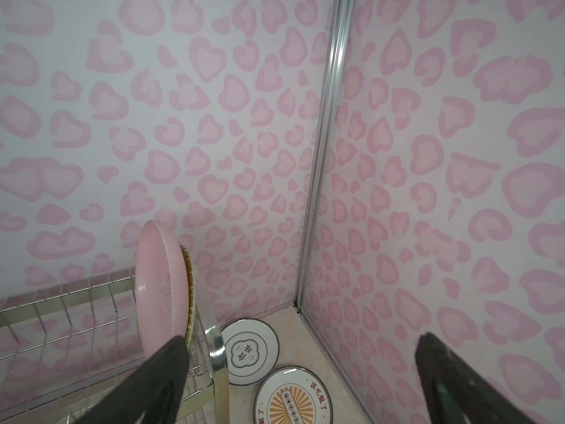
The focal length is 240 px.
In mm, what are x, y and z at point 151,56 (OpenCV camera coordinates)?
(-244, -274, 467)

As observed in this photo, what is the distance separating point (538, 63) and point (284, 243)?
669 millimetres

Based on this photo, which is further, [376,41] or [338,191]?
[338,191]

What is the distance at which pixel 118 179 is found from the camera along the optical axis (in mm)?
523

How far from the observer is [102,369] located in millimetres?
677

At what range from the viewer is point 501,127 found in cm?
33.4

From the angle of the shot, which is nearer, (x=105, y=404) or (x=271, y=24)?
(x=105, y=404)

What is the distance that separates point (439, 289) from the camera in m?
0.448

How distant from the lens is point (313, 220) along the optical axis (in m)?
0.770

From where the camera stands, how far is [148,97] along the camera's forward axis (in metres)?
0.489

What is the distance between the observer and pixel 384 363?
1.968 feet

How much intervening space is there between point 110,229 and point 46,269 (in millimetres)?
136

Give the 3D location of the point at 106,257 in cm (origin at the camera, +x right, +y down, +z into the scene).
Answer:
(-39.7, 9.6, 57.1)

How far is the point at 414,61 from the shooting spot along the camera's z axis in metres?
0.437

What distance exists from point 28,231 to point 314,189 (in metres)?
0.636

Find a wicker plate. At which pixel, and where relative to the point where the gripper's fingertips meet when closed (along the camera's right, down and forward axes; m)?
(191, 293), offset (-0.125, 0.050, 0.230)

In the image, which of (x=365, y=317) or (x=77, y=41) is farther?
(x=365, y=317)

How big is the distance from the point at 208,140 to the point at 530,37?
0.577 m
